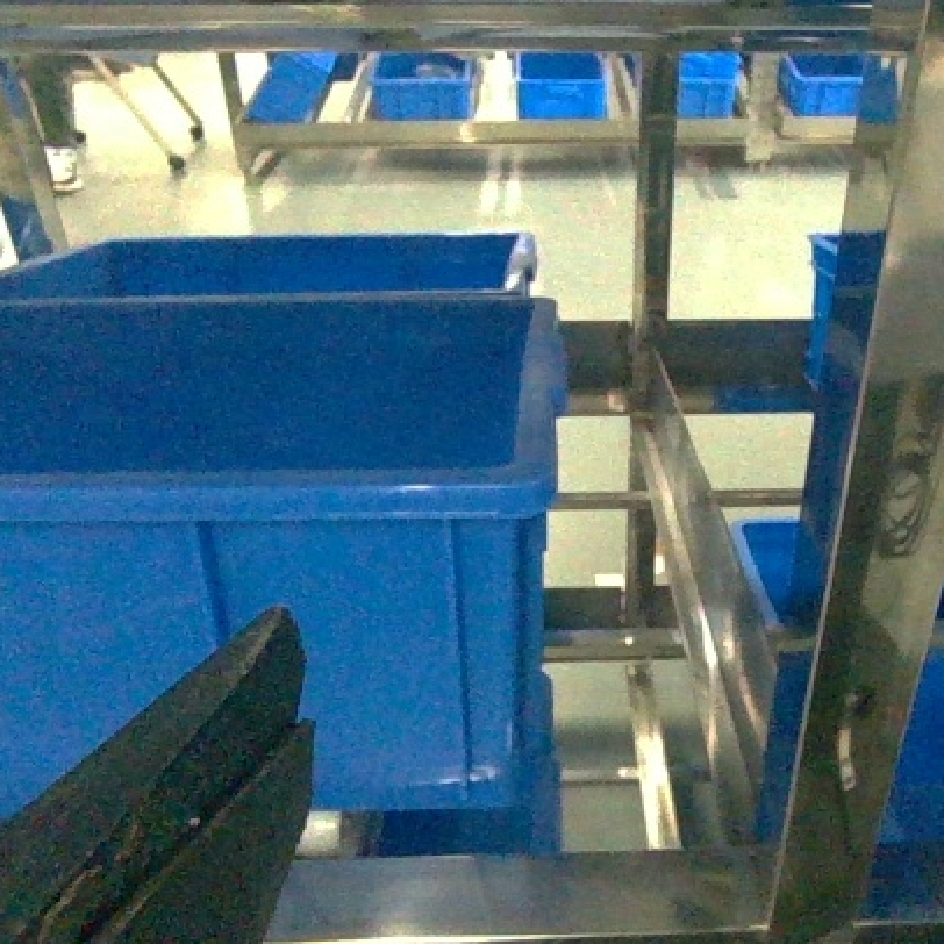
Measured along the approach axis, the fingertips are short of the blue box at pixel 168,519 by 21.5 centimeters.
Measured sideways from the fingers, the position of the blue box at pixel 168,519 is 17.7 centimeters left.
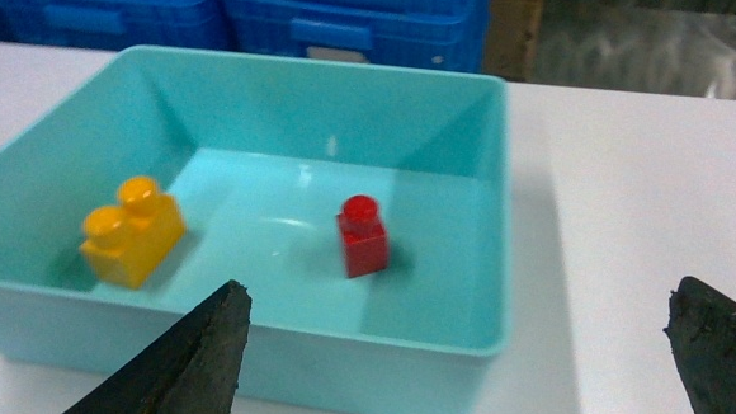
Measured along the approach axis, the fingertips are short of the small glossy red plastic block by 20.9 centimeters.
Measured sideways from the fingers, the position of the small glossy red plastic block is 4.2 centimeters left.
